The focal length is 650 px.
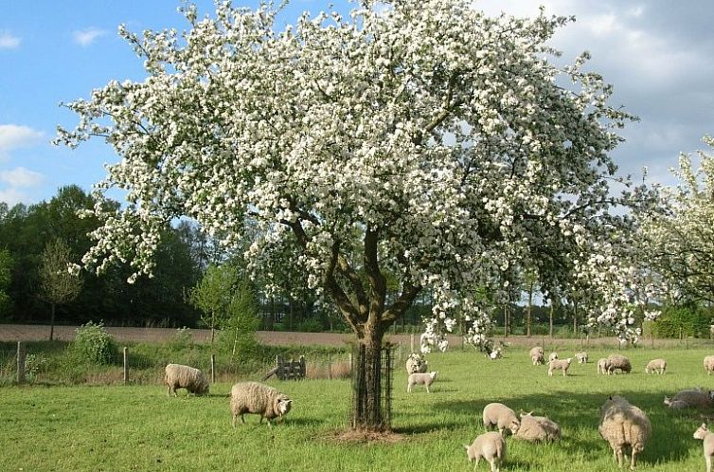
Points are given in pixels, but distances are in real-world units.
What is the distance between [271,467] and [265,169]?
6.53 metres

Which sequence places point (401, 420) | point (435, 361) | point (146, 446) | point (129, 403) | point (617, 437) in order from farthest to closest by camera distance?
1. point (435, 361)
2. point (129, 403)
3. point (401, 420)
4. point (146, 446)
5. point (617, 437)

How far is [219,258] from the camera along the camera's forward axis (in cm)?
6309

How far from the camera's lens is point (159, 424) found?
752 inches

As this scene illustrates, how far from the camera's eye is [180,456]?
49.6 ft

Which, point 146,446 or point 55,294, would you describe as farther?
point 55,294

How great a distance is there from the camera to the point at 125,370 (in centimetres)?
3183

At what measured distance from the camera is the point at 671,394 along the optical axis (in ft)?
86.8

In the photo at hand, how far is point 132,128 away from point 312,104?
15.8 ft

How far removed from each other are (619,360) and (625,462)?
26485 mm

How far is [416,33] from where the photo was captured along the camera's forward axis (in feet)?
48.3

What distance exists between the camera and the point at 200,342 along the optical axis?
51969 mm

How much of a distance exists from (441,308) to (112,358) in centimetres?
3290

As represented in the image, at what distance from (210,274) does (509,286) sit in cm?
3582

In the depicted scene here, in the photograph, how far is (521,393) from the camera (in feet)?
89.2

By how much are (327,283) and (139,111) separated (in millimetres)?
6445

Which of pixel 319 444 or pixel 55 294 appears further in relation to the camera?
pixel 55 294

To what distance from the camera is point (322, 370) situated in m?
37.2

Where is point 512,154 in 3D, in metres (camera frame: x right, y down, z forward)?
(3.89, -2.02, 16.27)

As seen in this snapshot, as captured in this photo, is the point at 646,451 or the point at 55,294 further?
the point at 55,294

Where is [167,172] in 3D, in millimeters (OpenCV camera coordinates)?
(-4840, -1629, 16594)

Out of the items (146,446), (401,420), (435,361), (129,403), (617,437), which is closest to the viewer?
(617,437)

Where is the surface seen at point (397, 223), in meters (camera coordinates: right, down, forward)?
(0.93, -0.29, 14.99)
